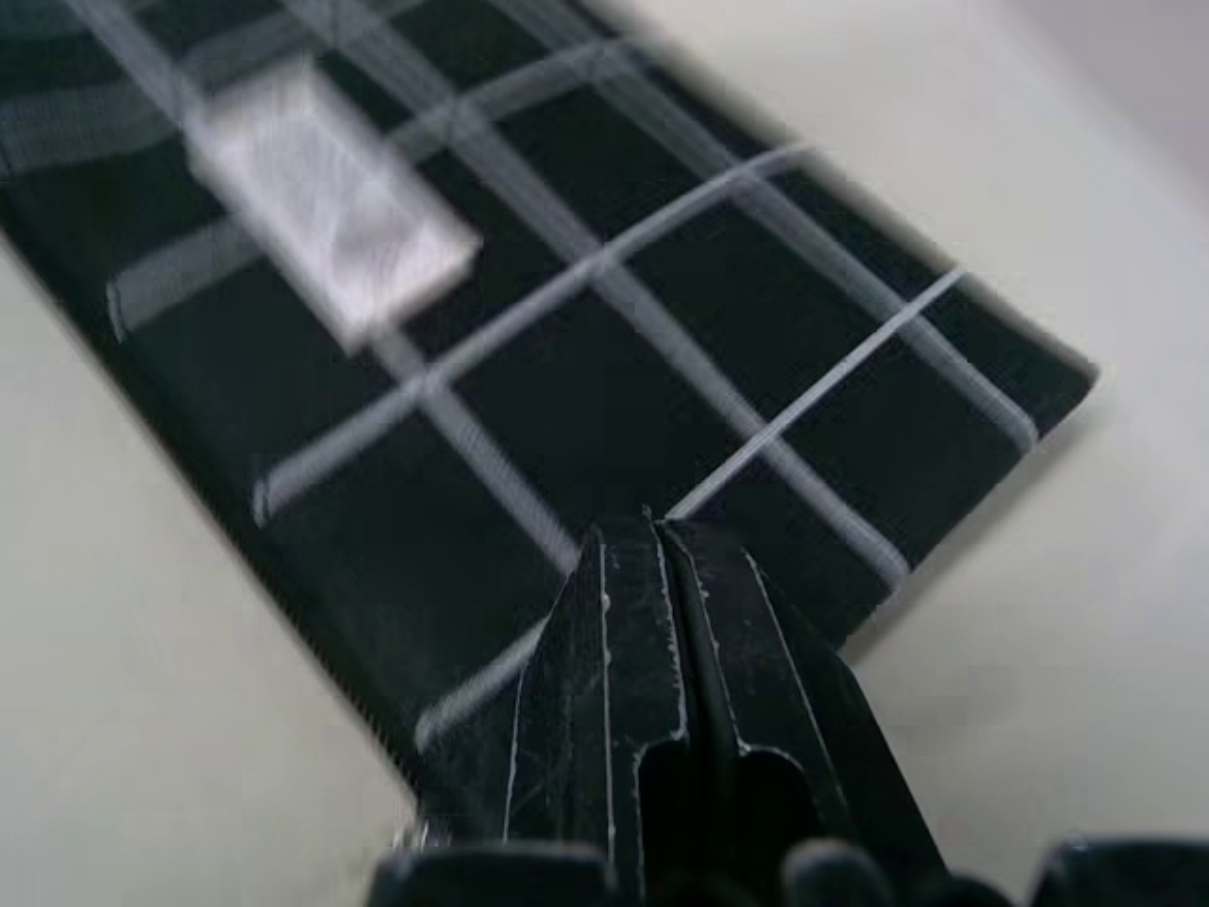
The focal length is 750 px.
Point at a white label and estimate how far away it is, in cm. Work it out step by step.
Location: (371, 246)
Edge pixels: (267, 249), (388, 147)
Span in the image = √((388 − 267)² + (249 − 147)²) = 158 px
Real span ≈ 2.8 cm
Depth = focal length × real span / span in the image = 750 × 2.8 / 158 = 13.3 cm
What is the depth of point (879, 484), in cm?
11.8
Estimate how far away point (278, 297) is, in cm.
11.9
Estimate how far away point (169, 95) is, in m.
0.13
